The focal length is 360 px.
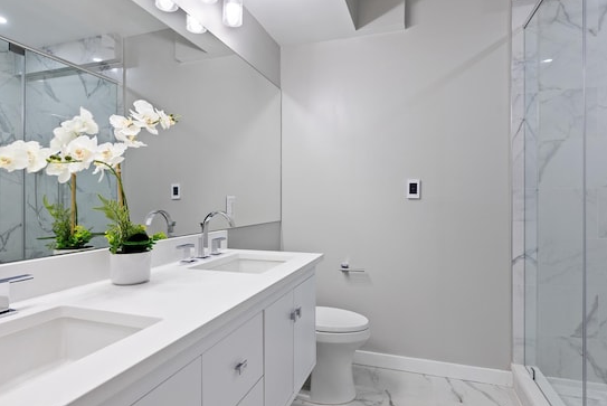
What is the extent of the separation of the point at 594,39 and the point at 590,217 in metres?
0.79

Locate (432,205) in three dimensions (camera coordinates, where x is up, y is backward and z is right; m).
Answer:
(-0.02, -2.35, 0.83)

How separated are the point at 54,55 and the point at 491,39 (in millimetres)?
2308

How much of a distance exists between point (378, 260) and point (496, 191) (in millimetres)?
849

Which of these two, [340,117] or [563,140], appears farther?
[340,117]

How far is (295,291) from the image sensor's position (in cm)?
146

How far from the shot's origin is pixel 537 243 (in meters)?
2.08

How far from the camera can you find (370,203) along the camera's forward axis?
248 centimetres

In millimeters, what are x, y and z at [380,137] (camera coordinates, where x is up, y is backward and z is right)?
(443, -2459, 520)

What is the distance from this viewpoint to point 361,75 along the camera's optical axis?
8.22ft

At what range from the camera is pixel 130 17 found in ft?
4.39

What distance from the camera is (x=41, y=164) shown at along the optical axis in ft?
3.13

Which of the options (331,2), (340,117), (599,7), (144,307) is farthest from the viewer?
(340,117)

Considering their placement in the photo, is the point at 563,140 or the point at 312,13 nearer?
the point at 563,140

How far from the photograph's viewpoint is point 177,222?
5.25 feet

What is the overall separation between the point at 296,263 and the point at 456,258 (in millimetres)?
1265

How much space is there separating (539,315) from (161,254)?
203 centimetres

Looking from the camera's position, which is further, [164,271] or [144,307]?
[164,271]

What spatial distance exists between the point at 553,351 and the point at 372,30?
216 centimetres

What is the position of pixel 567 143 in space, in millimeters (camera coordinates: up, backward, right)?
(290, -1794, 1295)

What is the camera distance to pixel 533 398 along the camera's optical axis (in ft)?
6.00

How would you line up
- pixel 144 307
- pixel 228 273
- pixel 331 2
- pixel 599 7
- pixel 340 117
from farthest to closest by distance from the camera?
pixel 340 117 → pixel 331 2 → pixel 599 7 → pixel 228 273 → pixel 144 307

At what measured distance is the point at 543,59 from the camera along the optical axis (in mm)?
2002
